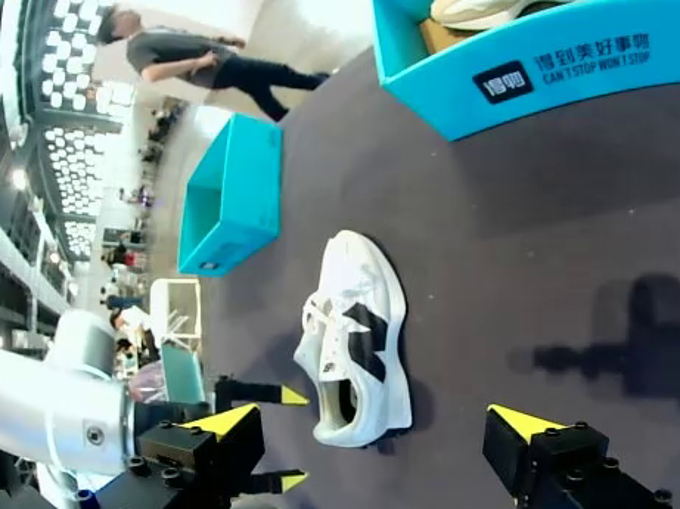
How wide is the shoe near 351,319 from the gripper's point of view?
A) 12.9 cm
B) 8.6 cm
=> A)
How far is the shoe near 351,319 away from the shoebox near 230,199?
A) 58.8 cm
B) 37.9 cm
=> B)
Camera-to-shoe near 351,319 range?
A) 17.5 cm
B) 8.2 cm
C) 37.2 cm
D) 3.9 cm
=> C)
